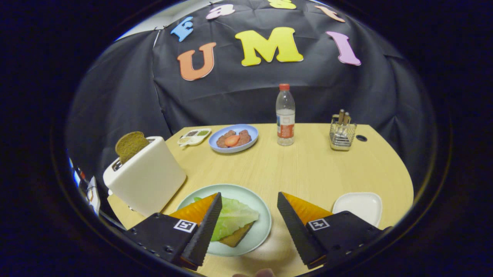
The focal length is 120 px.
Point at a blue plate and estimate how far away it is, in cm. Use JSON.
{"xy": [238, 127], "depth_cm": 59.9}
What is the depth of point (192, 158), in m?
0.46
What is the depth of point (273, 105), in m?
0.70
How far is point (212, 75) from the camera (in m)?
0.67
